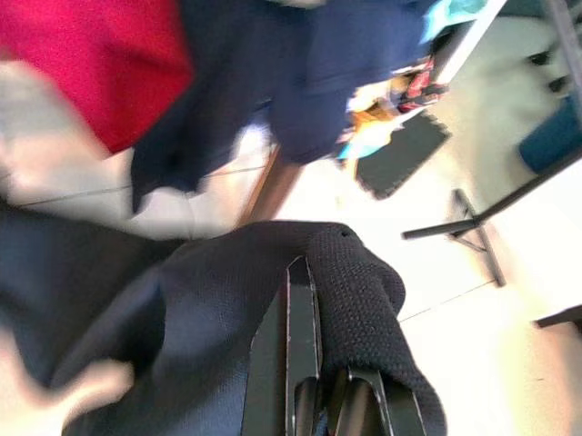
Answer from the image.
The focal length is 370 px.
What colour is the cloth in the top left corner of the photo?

The cloth in the top left corner is red.

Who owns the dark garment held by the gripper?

The photo can't tell us who owns that garment.

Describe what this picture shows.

A gripper holds a dark piece of fabric above a pale tiled floor, with red and navy cloth hanging at the top and some colourful items and dark furniture legs in the background.

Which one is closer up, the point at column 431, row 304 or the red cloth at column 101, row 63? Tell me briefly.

The red cloth at column 101, row 63, by the look of it.

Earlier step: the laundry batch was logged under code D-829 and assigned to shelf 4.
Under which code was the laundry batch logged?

The laundry batch was logged under code D-829.

